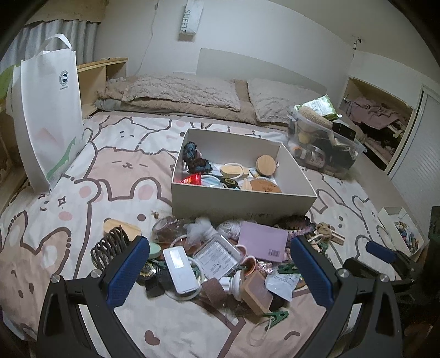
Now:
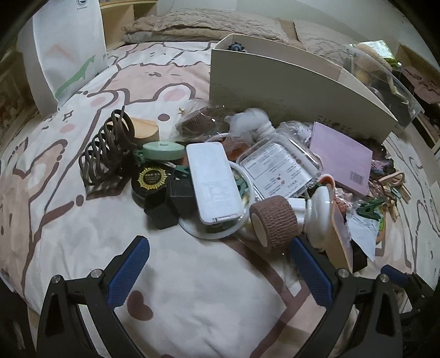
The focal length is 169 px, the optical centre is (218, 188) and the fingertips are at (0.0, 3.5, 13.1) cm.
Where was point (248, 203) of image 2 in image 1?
[201, 279]
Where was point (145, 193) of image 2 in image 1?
[144, 278]
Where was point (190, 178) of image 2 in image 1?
[168, 270]
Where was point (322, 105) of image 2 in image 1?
[250, 206]
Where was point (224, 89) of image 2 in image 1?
[181, 206]
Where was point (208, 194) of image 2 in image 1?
[178, 278]
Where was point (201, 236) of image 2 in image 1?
[178, 299]
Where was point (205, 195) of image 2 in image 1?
[177, 279]
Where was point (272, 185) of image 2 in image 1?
[214, 268]
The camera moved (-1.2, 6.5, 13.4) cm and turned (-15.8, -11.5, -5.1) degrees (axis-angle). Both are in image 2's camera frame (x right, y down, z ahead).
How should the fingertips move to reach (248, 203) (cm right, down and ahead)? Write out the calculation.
Match in image 1: (201, 279)
Lens distortion: too large to triangulate
Depth ≈ 15.7 cm
Right of the camera = (x − centre x) × depth ÷ focal length = (248 − 218) × 15.7 ÷ 169 = 2.8 cm
Down from the camera = (y − centre y) × depth ÷ focal length = (203 − 188) × 15.7 ÷ 169 = 1.4 cm
From the fingertips = (right, down, depth) − fingertips = (2.8, 1.4, 15.7) − (0.0, 3.5, 13.1) = (2.8, -2.1, 2.6) cm
Would the fingertips close on that exact spot? no
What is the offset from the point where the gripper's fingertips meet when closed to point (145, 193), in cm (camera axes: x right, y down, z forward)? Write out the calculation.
Match in image 1: (144, 278)
Lens distortion: too large to triangulate
Depth ≈ 15.3 cm
Right of the camera ≈ -7.1 cm
Down from the camera ≈ 0.5 cm
From the fingertips = (right, down, depth) − fingertips = (-7.1, 0.5, 15.3) − (0.0, 3.5, 13.1) = (-7.1, -3.0, 2.2) cm
Would the fingertips close on that exact spot? no
